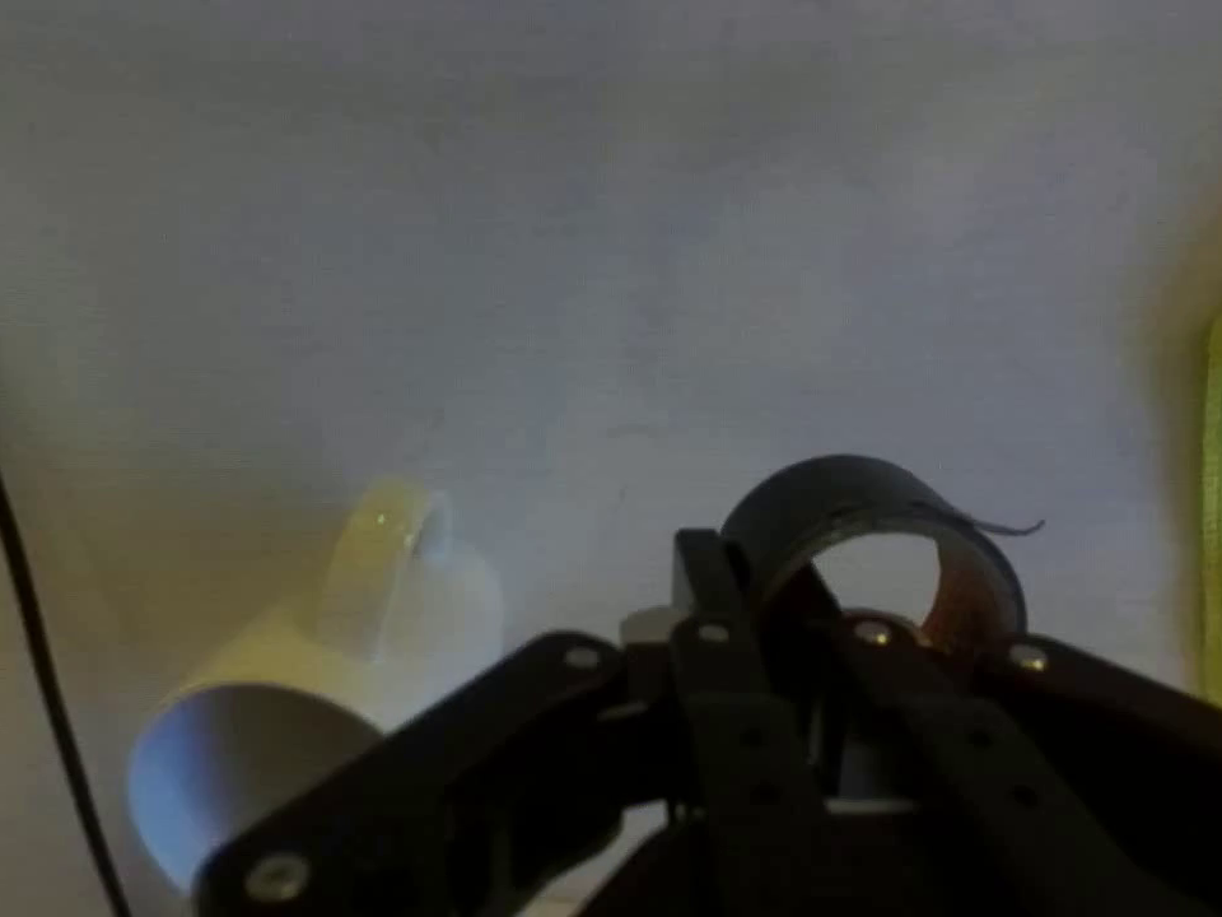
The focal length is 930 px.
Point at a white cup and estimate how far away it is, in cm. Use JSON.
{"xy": [359, 651], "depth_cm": 21.5}
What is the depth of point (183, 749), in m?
0.24
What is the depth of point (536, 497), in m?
0.30
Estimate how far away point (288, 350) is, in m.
0.30
